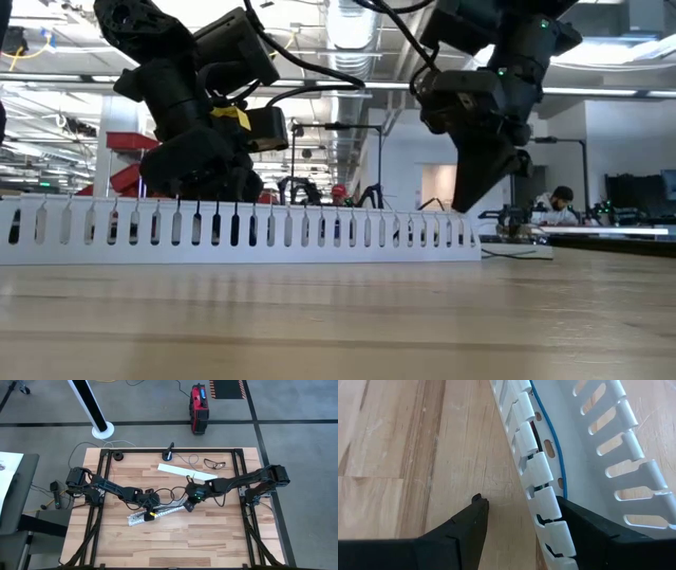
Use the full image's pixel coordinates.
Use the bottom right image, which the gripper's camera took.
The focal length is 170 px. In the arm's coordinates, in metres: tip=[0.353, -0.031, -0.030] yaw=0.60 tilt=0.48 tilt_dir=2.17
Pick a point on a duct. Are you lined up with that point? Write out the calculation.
Duct: pixel (541, 494)
Spot straight below the gripper: (523, 506)
Offset right in the picture ≈ 0.006 m
Offset up in the picture ≈ 0.007 m
Picture right, in the arm's axes = (cos(yaw), sin(yaw)) = (cos(0.60), sin(0.60)) = (0.825, 0.565)
Picture up, in the arm's axes = (-sin(yaw), cos(yaw)) = (-0.565, 0.825)
Move = offset right × picture right + offset up × picture up = 0.006 × (0.825, 0.565) + 0.007 × (-0.565, 0.825) = (0.001, 0.009) m
Goal = tip + move = (0.353, -0.031) + (0.001, 0.009) = (0.354, -0.022) m
Distance to move = √(0.001² + 0.009²) = 0.009 m
Lined up (within 0.02 m)? 0.009 < 0.02, so yes
